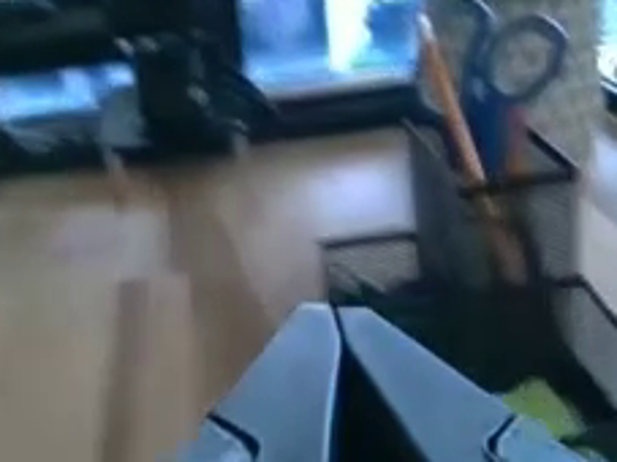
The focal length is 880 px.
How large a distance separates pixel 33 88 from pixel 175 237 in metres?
0.518

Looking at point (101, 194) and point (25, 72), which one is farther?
point (25, 72)

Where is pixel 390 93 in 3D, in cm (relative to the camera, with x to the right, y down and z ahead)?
(7.1, -12.2, 78.4)

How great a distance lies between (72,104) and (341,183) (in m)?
0.325

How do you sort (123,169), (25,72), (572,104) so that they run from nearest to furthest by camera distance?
(572,104) < (123,169) < (25,72)

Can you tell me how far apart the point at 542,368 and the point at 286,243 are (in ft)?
0.694

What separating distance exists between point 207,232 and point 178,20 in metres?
0.210

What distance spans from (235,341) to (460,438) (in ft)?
1.295

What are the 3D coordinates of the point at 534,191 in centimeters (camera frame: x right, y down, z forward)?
(10.0, -1.8, 40.0)

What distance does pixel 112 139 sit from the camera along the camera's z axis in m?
0.715

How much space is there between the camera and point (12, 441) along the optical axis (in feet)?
1.305

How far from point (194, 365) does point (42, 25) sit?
26.98 inches

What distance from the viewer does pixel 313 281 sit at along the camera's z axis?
0.515m

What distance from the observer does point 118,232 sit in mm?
600

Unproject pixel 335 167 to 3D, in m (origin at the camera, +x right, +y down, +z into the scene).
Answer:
(0.020, -0.049, 0.674)

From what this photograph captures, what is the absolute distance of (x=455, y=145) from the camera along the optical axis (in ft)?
1.385

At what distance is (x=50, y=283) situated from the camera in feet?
1.760

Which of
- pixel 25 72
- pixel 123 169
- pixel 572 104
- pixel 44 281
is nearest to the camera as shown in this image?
pixel 44 281

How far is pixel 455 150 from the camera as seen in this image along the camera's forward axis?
42.1 centimetres

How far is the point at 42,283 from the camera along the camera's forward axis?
537mm

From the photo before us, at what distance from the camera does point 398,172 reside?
65.8 cm

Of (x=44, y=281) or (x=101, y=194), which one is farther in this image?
(x=101, y=194)
